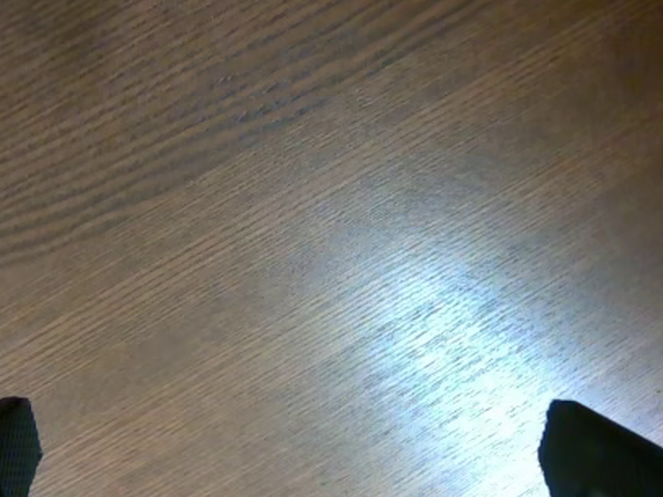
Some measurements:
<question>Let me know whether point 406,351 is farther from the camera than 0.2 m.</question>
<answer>yes</answer>
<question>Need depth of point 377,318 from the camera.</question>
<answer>0.244 m</answer>
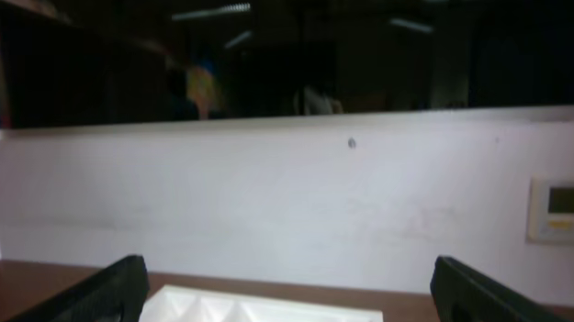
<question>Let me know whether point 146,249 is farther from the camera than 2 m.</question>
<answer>no</answer>
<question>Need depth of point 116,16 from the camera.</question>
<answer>0.734 m</answer>
